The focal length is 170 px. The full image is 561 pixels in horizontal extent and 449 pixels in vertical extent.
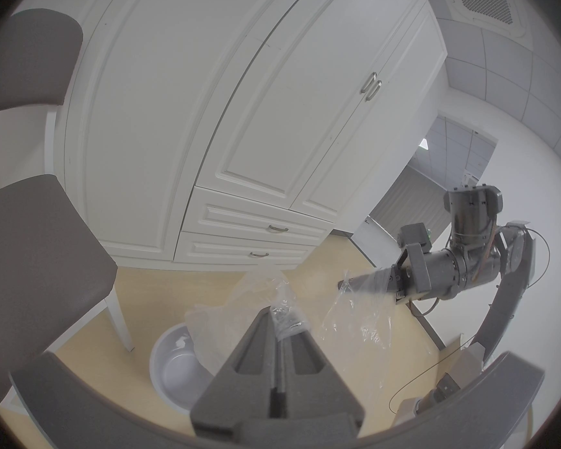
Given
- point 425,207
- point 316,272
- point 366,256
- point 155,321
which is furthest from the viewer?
point 425,207

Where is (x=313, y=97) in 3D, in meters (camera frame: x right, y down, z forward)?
(0.104, -0.392, 0.439)

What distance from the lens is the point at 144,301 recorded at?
487mm

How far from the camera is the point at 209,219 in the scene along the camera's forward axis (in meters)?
0.570

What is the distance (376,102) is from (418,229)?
65.5cm

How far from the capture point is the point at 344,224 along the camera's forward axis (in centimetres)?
224.2

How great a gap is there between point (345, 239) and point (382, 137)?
193.9 cm

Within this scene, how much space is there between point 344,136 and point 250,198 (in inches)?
17.39

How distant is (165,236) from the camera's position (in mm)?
527

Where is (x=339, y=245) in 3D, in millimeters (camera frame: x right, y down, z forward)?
(757, 267, 2073)

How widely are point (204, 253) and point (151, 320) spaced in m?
0.340

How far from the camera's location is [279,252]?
0.915 metres

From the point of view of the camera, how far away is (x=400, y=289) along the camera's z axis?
0.540ft

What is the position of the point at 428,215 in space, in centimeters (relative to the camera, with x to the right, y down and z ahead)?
(489.0, -28.4, 444.0)

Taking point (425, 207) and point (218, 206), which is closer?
point (218, 206)

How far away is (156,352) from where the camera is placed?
0.816 ft

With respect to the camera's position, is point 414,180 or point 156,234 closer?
point 156,234

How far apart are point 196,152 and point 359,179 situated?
0.761 meters

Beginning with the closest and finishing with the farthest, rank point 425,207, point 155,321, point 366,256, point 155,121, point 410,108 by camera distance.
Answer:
point 155,121 → point 155,321 → point 410,108 → point 366,256 → point 425,207

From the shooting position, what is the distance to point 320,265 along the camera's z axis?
1.413 metres

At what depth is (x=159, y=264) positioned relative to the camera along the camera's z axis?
60.0 centimetres

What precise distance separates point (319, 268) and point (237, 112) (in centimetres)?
127.0
